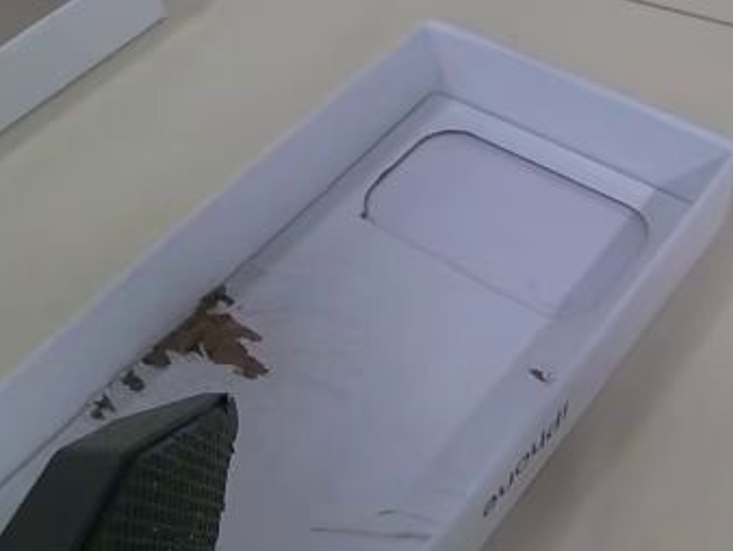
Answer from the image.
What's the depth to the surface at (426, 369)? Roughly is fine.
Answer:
about 21 cm
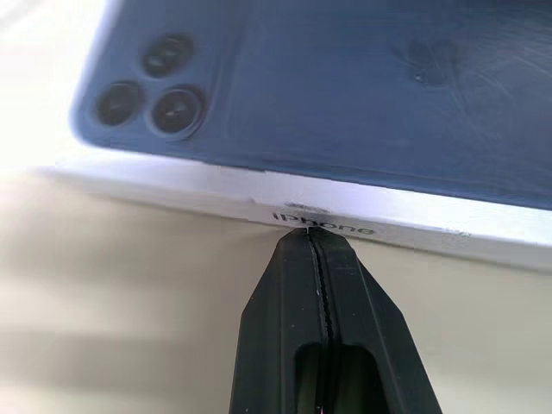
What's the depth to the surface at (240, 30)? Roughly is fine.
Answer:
about 9 cm
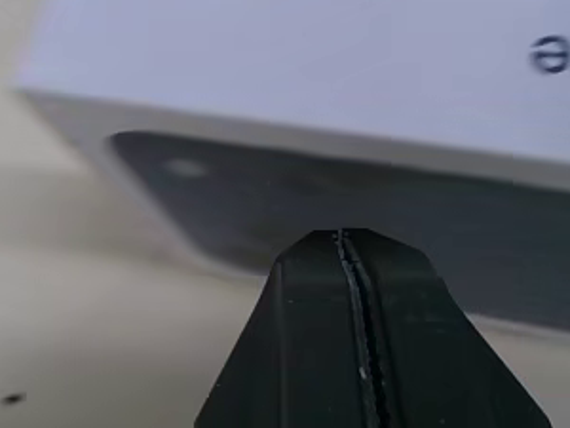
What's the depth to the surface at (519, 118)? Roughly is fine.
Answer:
about 10 cm
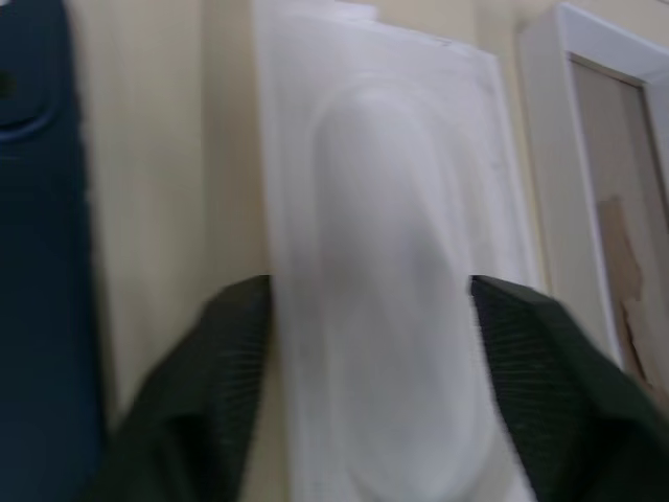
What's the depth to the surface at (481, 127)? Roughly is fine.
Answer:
about 16 cm
